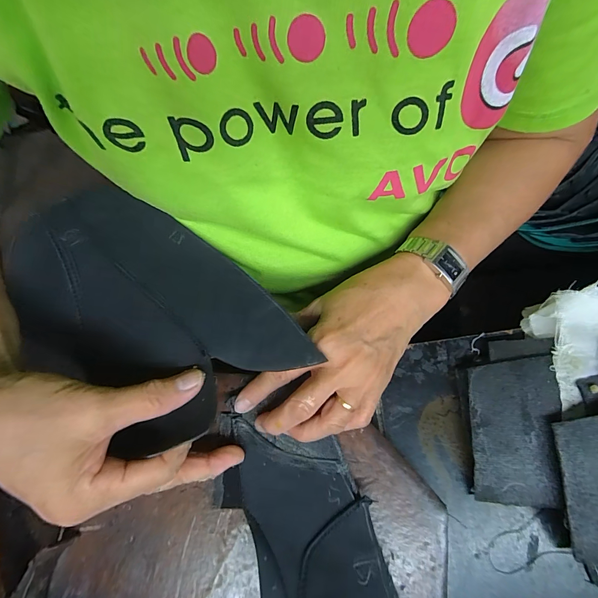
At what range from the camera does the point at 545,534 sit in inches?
8.86

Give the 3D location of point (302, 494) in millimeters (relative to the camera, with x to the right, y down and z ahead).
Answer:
(4, 139, 221)

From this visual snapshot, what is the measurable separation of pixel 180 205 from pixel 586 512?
346 mm

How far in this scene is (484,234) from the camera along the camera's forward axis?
0.812ft

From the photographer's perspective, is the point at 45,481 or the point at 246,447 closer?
the point at 45,481

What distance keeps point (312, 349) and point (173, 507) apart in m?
0.16

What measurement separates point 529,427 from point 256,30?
303 mm

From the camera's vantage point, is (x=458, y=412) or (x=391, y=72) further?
(x=458, y=412)

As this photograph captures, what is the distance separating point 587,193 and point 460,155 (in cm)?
36.8

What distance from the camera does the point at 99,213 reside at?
24.7 centimetres

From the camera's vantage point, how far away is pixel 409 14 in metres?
0.15

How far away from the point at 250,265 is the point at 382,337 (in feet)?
0.39

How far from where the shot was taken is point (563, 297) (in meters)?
0.25

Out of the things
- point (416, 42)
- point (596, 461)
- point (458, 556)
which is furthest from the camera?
point (458, 556)

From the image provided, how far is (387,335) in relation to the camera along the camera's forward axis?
0.22m

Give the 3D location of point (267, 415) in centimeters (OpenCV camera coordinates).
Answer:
(-2.1, 8.4, 22.8)

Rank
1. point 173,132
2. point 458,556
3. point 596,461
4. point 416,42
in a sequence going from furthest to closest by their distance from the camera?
point 458,556 → point 596,461 → point 173,132 → point 416,42

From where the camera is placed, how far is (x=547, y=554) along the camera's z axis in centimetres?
22.0

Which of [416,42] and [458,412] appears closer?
[416,42]

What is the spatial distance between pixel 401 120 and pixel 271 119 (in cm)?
7.3

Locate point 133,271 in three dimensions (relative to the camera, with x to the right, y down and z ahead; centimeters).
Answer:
(-11.5, -1.7, 24.0)

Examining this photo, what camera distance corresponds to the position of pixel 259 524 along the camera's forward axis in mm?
216

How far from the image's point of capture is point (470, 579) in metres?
0.22
